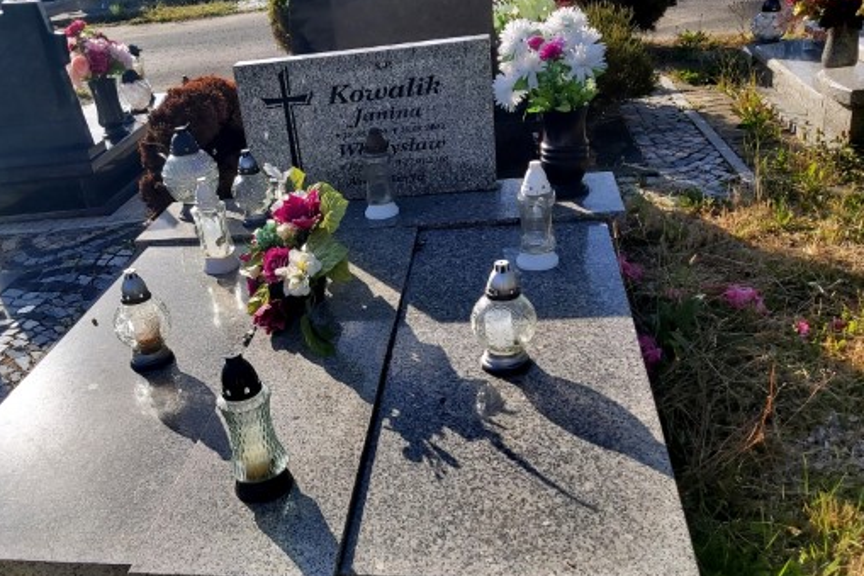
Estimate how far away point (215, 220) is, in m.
2.553
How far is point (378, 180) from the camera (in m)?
2.683
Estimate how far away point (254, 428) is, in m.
1.486
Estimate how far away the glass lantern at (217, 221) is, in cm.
261.0
